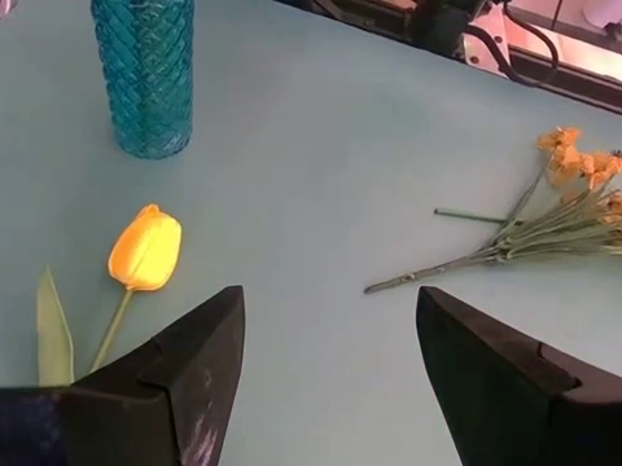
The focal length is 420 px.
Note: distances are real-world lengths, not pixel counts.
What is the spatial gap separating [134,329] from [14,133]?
0.536 feet

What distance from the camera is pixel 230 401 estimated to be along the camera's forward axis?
0.091 m

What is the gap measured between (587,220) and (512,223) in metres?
0.059

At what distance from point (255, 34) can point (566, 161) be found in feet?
0.967

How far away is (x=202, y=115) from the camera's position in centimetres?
32.0

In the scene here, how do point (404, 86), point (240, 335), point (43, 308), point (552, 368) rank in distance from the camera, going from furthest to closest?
point (404, 86) > point (43, 308) > point (240, 335) > point (552, 368)

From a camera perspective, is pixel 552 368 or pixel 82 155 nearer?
pixel 552 368

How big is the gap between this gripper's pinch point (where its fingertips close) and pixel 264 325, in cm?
15.5

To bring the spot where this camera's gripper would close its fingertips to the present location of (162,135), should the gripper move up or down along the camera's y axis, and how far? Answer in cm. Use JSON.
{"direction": "up", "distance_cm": 8.3}

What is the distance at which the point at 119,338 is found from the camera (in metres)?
0.231

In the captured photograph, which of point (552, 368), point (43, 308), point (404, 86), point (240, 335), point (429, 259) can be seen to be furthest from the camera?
point (404, 86)

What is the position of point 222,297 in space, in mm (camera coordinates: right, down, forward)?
(-20, 15, 96)

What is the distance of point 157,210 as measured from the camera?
242mm

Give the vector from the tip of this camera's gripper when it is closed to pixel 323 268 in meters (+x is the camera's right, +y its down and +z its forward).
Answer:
(0.002, 0.005, 0.172)

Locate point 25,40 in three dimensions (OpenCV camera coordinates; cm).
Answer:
(-22.3, -15.0, 31.6)

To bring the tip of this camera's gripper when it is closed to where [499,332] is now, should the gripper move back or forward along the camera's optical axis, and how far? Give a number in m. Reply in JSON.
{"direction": "back", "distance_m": 0.029}

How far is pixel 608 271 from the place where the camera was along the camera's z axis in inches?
13.41

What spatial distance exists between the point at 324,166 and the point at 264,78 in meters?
0.099

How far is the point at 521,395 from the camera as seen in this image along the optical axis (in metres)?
0.066

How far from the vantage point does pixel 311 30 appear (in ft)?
1.309

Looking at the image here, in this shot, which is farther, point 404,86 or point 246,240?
point 404,86

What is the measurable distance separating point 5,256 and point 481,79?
432 millimetres

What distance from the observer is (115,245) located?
0.837 feet

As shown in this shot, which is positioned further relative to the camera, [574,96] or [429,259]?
[574,96]

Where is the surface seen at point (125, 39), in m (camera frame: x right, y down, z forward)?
(-0.097, -0.101, 0.214)

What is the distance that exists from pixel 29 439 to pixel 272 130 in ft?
1.022

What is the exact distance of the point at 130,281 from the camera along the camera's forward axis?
22.8cm
